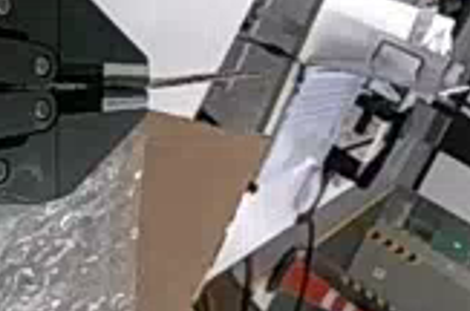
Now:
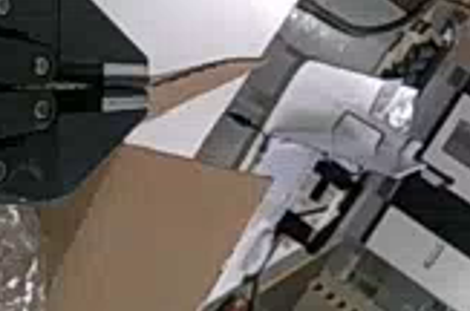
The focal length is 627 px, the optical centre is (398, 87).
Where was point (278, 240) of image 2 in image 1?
[327, 177]
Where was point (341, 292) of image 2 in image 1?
[398, 238]
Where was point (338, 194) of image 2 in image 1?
[383, 125]
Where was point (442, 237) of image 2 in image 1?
out of view
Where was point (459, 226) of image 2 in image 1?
out of view
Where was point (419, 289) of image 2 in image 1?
out of view
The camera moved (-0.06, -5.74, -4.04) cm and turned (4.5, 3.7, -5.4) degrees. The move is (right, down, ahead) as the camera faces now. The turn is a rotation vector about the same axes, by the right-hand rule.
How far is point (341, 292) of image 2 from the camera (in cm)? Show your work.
Match in image 1: (398, 238)
Lens distortion: small
Without the rotation = (398, 238) rotated by (-4.5, -3.7, 5.4) degrees = (340, 289)
Shift in y = 289 - 292 = -3 px, too small to triangulate
Depth ≈ 822.1 cm
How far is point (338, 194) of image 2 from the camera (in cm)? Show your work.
Match in image 1: (383, 125)
Lens distortion: small
Without the rotation = (383, 125) rotated by (-4.5, -3.7, 5.4) degrees = (336, 171)
Shift in y = 171 - 194 = -23 px
Pixels from centre = 171 - 87 = 84 px
Depth = (focal length × move down - pixels from centre × move ahead) / shift = (627 × (-5.74) - 84 × (-4.04)) / (-23) = (-3598.98 - (-339.36)) / (-23) = -3259.62 / (-23) = 141.7 cm
